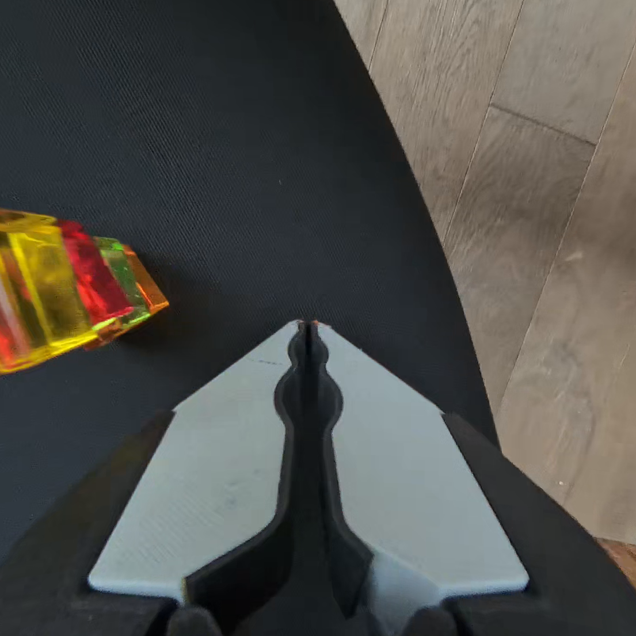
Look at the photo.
Input: How far does the camera sit from pixel column 69, row 633?
Options: 5 cm | 2 cm
Output: 5 cm
Input: Does pixel column 162, row 525 lie farther from the camera than pixel column 528, row 65?
Options: No | Yes
Output: No
Input: Check whether the distance from the camera to pixel column 374, row 341 exceeds 9 cm.
Options: No | Yes
Output: Yes
Input: From where this photo was taken, how far away is pixel column 597, row 243?
Options: 21 cm | 69 cm | 38 cm | 126 cm
Output: 69 cm
Input: is pixel column 437, row 243 behind pixel column 402, row 28 depth-wise
Options: Yes | No
Output: No
Input: Between pixel column 402, row 28 and pixel column 437, row 243, what's the distance?
Options: 53 cm | 27 cm
Output: 53 cm
